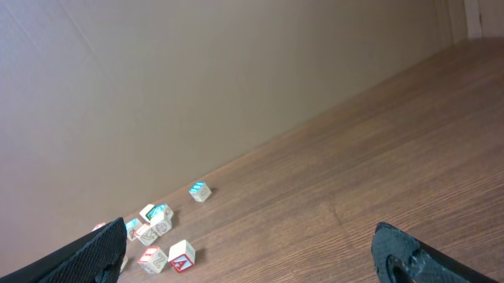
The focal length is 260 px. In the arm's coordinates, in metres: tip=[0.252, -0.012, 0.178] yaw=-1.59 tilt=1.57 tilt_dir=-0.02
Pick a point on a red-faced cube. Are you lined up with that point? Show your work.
Red-faced cube: pixel (183, 254)
Going straight down, the gripper lands: below the image
Error right in the image ≈ -0.197 m
Error up in the image ≈ 0.201 m
Image right, in the arm's axes = (cos(yaw), sin(yaw)) = (cos(-1.59), sin(-1.59)) = (-0.019, -1.000)
Image up, in the arm's axes = (-sin(yaw), cos(yaw)) = (1.000, -0.019)
Move = error right × image right + error up × image up = -0.197 × (-0.019, -1.000) + 0.201 × (1.000, -0.019) = (0.205, 0.193) m
Target = tip + move = (0.252, -0.012) + (0.205, 0.193) = (0.457, 0.181) m
Length of the move = √(0.205² + 0.193²) = 0.282 m
Lined up (within 0.02 m)? 0.282 ≥ 0.02, so no
